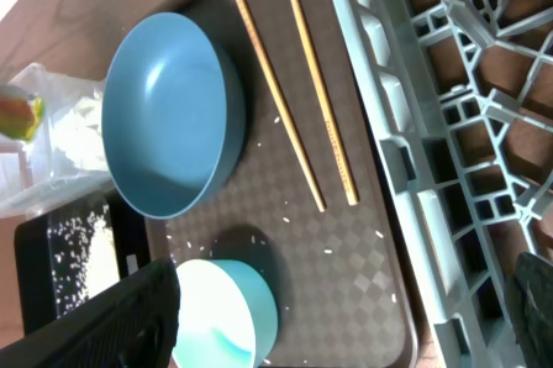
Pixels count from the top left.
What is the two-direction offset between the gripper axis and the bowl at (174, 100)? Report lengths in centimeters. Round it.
left: 18 cm, then down: 7 cm
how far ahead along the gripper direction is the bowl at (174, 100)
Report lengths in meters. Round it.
0.35 m
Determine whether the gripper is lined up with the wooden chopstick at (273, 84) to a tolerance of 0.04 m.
no
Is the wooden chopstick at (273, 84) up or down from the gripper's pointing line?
down
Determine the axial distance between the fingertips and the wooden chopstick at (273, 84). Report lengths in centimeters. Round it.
29 cm
